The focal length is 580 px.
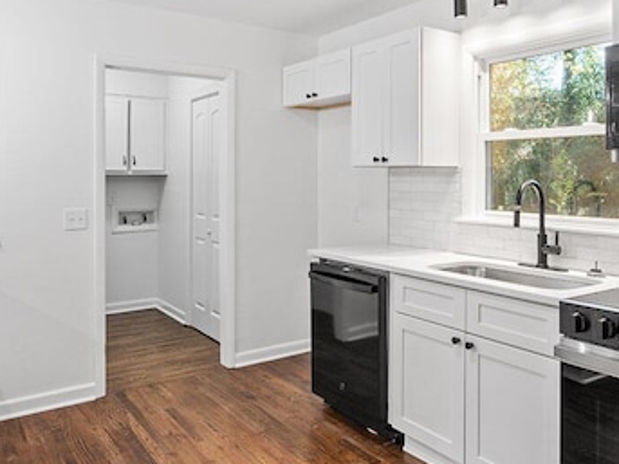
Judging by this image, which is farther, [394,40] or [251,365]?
[251,365]

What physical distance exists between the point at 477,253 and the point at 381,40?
1.36 metres

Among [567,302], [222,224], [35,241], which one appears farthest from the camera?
[222,224]

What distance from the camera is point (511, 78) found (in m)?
3.14

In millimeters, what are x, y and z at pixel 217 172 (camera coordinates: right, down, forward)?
(-749, -499, 4832)

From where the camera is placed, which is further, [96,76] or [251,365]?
[251,365]

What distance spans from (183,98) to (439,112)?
3.01m

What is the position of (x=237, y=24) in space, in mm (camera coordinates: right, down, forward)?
(-513, -1498, 4159)

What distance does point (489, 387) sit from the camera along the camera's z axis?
2.47 meters

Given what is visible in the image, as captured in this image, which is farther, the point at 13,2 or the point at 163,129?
the point at 163,129

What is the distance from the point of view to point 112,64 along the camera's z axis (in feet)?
12.2

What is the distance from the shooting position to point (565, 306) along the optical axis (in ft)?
6.82

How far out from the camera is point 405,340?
2939 mm

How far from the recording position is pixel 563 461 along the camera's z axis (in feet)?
6.93

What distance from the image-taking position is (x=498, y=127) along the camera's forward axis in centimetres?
323

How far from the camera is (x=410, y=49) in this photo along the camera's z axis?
10.5ft

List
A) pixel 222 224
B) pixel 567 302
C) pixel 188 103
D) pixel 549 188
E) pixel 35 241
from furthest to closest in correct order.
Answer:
pixel 188 103 > pixel 222 224 > pixel 35 241 > pixel 549 188 > pixel 567 302

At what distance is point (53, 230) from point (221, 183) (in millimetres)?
1202

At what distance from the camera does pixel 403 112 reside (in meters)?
3.27

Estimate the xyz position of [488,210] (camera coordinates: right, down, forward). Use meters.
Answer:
(1.03, -0.13, 3.31)

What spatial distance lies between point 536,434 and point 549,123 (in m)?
1.56

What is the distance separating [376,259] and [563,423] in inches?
51.3

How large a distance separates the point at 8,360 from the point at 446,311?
2547mm
